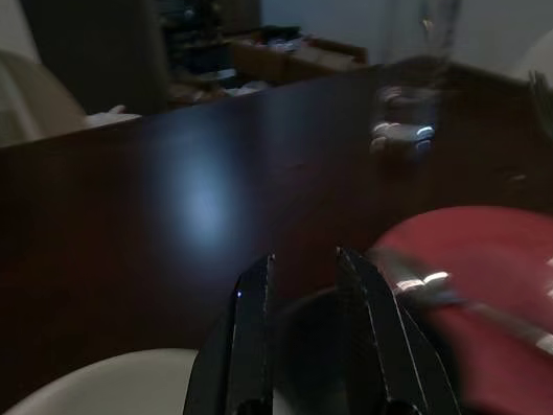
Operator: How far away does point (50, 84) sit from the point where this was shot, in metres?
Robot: Roughly 0.942 m.
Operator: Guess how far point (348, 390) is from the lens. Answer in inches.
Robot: Roughly 3.4 in.
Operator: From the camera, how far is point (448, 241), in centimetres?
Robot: Roughly 36.3 cm.
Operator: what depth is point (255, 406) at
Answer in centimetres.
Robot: Roughly 6.6 cm.
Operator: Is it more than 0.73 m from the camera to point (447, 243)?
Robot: Nope.
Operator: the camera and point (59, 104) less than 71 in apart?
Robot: Yep.
